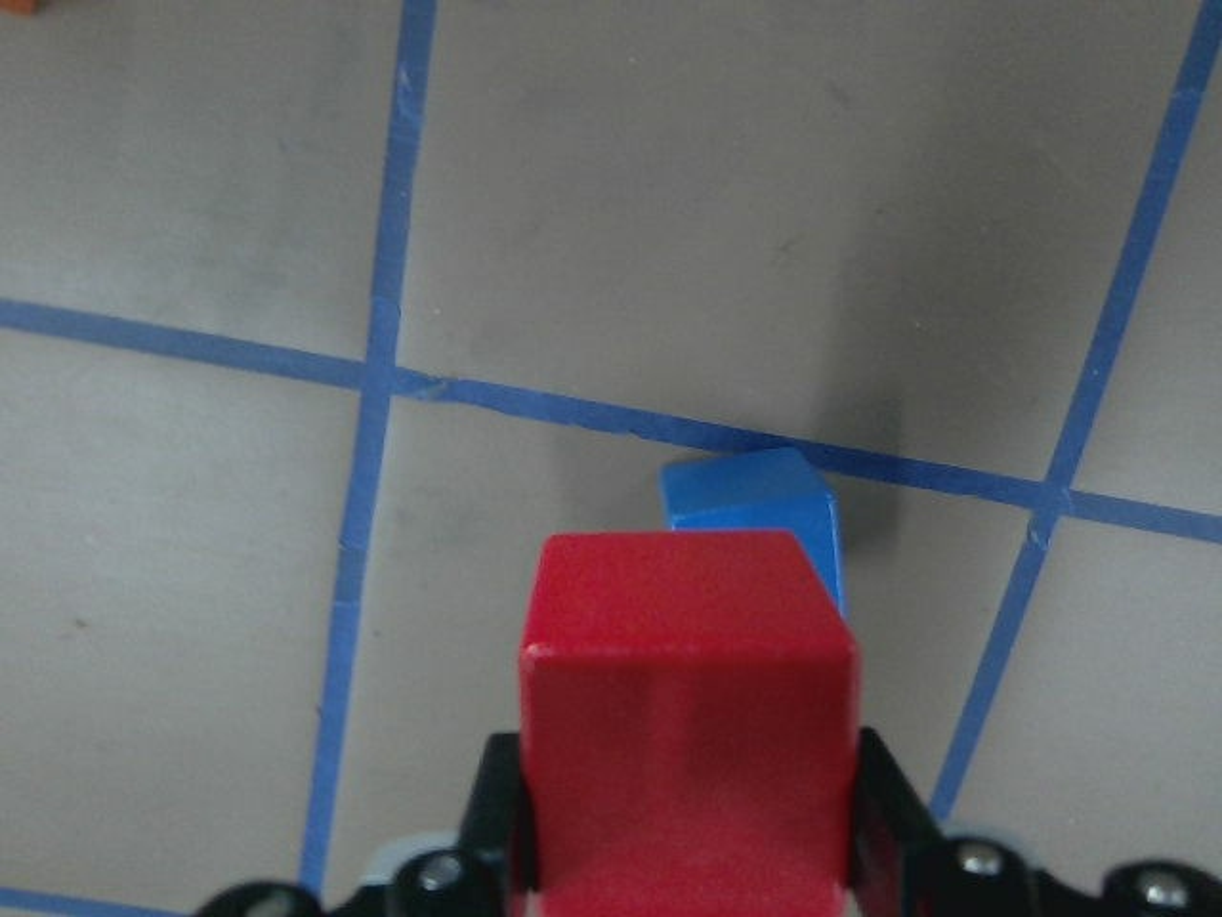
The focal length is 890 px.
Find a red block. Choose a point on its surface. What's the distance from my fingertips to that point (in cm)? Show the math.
Where the fingertips would meet: pixel (680, 778), depth: about 16.0 cm
Red block: pixel (690, 660), depth: about 13.0 cm
Forward = object depth - fingertip depth = 13.0 - 16.0 = -3.0 cm
Right of the fingertips: about -0.1 cm
Down from the fingertips: about -2.8 cm
Straight-line distance = sqrt(forward^2 + right^2 + down^2) = sqrt((-3.0)^2 + (-0.1)^2 + (-2.8)^2) = 4.1 cm
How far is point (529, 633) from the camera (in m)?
0.136
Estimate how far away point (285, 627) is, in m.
0.320
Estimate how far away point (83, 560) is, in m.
0.312
